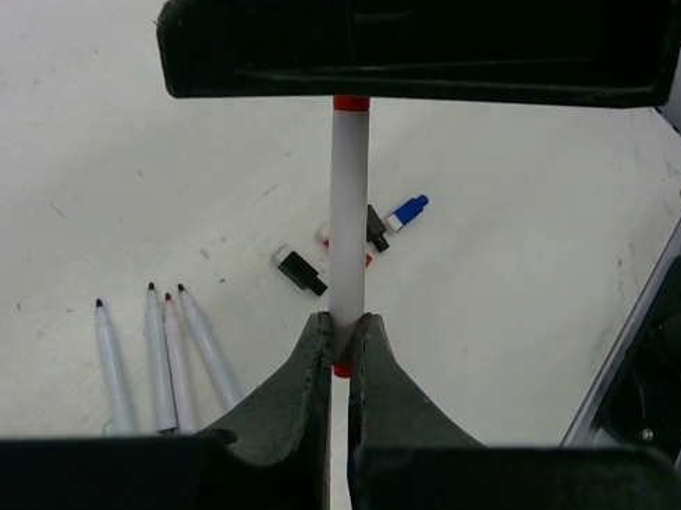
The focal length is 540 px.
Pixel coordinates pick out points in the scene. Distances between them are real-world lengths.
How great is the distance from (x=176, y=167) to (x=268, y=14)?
28.9 cm

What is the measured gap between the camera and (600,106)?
83 millimetres

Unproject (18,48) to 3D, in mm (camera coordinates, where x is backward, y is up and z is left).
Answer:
(-352, 131, 202)

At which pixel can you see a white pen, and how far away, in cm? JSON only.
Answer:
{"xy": [344, 215], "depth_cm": 13.4}

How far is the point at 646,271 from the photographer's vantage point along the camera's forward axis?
46.7 centimetres

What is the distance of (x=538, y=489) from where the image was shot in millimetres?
31

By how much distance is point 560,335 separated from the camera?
0.41 meters

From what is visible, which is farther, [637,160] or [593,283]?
[637,160]

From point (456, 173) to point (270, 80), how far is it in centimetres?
36.0

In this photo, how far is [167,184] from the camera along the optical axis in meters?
0.35

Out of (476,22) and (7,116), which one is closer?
(476,22)

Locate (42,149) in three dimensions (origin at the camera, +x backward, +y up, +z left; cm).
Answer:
(-33.7, 6.3, 17.8)

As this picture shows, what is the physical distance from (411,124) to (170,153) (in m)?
0.19

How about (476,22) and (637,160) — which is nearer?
(476,22)

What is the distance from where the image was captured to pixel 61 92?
35.2 cm

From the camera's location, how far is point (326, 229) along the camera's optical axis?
0.38 metres

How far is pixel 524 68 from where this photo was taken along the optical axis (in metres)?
0.09

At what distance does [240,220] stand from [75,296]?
4.10 inches
